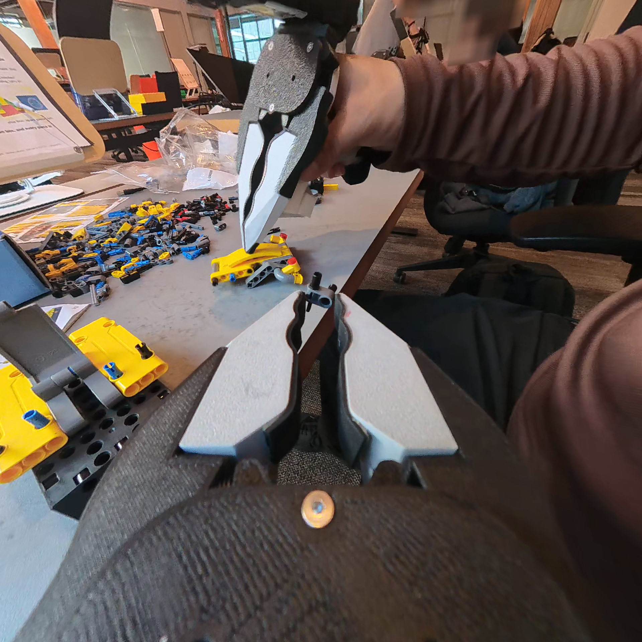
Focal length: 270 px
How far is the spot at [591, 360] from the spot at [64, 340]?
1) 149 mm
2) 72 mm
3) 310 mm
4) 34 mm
3)

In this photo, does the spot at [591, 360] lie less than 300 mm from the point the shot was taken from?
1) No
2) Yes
2)

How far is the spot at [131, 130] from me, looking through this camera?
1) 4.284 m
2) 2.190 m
2)

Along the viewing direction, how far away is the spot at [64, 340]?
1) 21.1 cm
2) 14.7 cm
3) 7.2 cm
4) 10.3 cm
2)

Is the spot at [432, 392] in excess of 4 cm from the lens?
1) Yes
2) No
1)

